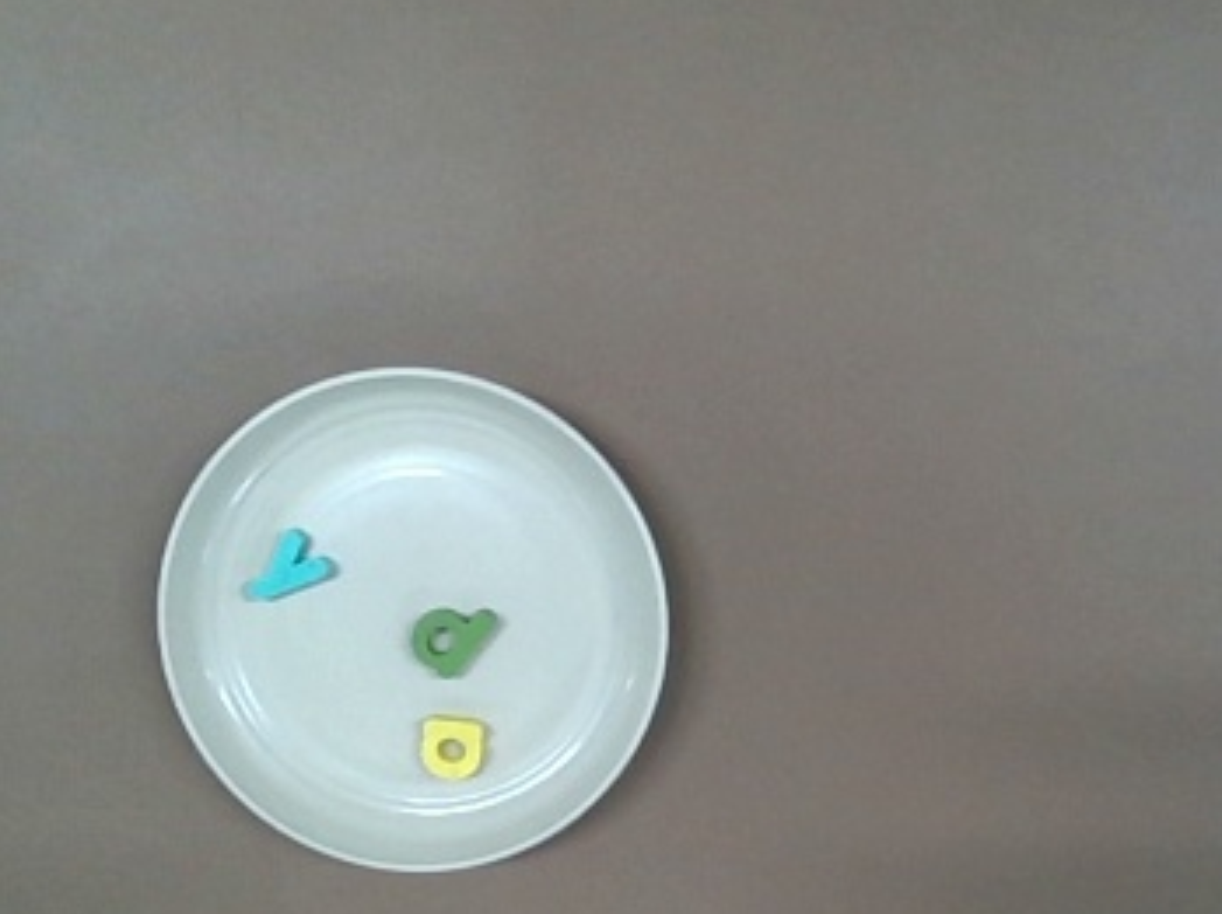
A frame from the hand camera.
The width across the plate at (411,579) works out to 0.20 m.
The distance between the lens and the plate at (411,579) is 0.54 m.
